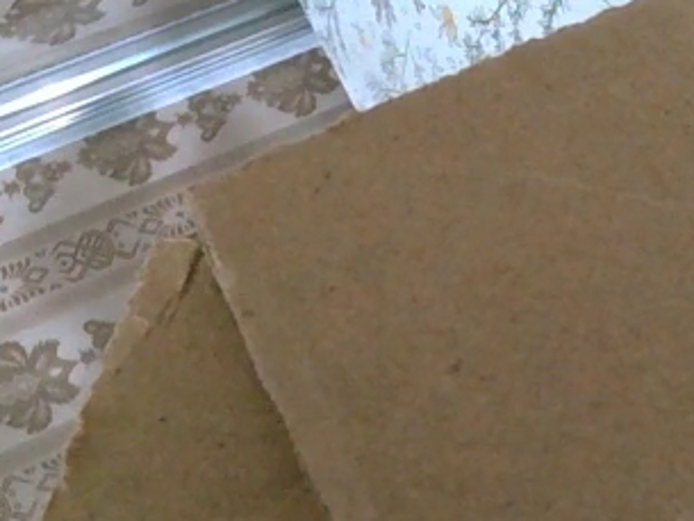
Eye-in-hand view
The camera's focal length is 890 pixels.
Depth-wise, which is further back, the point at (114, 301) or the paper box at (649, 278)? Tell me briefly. The point at (114, 301) sits farther back.
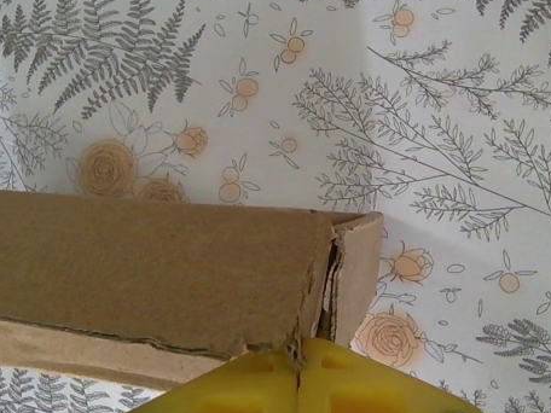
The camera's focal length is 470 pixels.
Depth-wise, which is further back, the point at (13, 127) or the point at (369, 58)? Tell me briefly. The point at (13, 127) sits farther back.
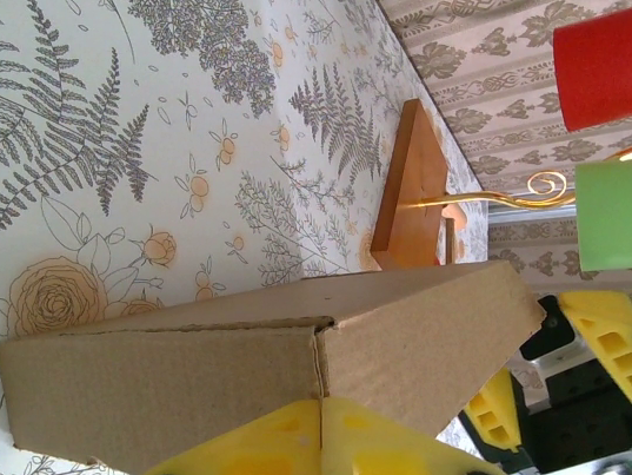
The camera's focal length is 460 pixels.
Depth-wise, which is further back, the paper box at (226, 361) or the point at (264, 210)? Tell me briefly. The point at (264, 210) sits farther back.
